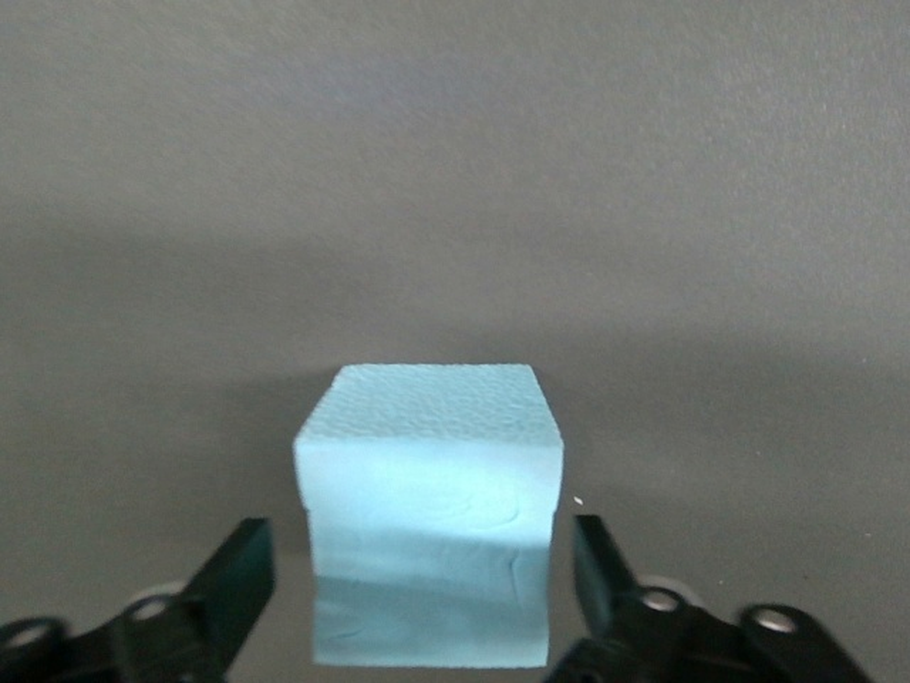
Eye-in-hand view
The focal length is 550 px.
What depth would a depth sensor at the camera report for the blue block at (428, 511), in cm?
12.5 cm
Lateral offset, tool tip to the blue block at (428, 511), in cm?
right: 0.3 cm
